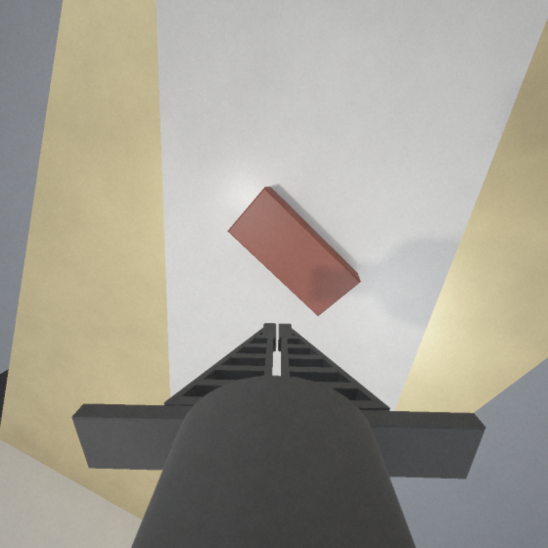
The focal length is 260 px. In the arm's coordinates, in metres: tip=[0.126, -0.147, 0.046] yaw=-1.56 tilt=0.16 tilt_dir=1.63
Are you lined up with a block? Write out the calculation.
Block: pixel (294, 251)
Going straight down, the gripper lands at: (294, 272)
Gap right in the picture ≈ -0.002 m
Gap up in the picture ≈ 0.020 m
Picture right, in the arm's axes = (cos(yaw), sin(yaw)) = (cos(-1.56), sin(-1.56)) = (0.011, -1.000)
Picture up, in the arm's axes = (-sin(yaw), cos(yaw)) = (1.000, 0.011)
Move = gap right × picture right + gap up × picture up = -0.002 × (0.011, -1.000) + 0.020 × (1.000, 0.011) = (0.020, 0.002) m
Target = tip + move = (0.126, -0.147) + (0.020, 0.002) = (0.146, -0.145) m
Distance to move = √(0.020² + 0.002²) = 0.02010 m
Lined up (within 0.02 m)? 0.02010 ≥ 0.02, so no
